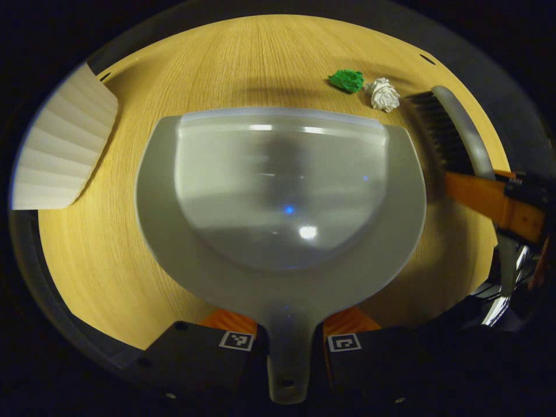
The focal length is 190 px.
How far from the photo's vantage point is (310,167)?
0.490ft

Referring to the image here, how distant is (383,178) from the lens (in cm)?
14.8

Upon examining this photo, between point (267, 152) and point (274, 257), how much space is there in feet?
0.319

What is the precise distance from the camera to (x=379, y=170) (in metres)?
0.148

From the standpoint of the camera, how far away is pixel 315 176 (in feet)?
0.490

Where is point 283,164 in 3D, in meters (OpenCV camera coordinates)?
(0.004, -0.042, 0.149)

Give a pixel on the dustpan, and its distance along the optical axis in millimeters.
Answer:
(283, 197), 149 millimeters

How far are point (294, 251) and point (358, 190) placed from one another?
3.16 inches

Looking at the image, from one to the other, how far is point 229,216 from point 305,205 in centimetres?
6.2

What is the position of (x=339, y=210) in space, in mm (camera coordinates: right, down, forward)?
(50, 2, 147)

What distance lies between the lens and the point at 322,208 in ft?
0.484

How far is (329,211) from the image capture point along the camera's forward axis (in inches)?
5.79

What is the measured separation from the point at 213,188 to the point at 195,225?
1.47 inches

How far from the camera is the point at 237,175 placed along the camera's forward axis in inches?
5.79

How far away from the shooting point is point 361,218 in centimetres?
14.5
